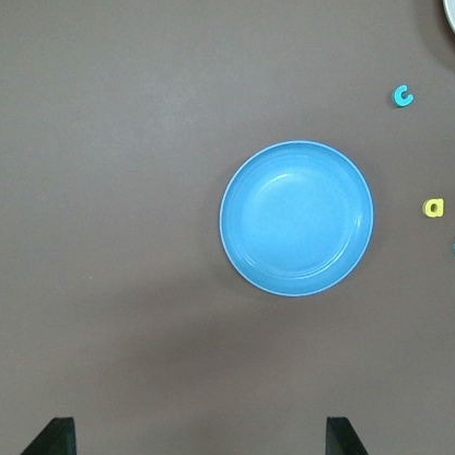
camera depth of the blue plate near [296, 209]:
21.8 inches
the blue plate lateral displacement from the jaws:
right by 3.9 inches
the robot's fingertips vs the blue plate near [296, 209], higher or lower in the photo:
lower
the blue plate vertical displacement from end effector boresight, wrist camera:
up by 4.0 inches
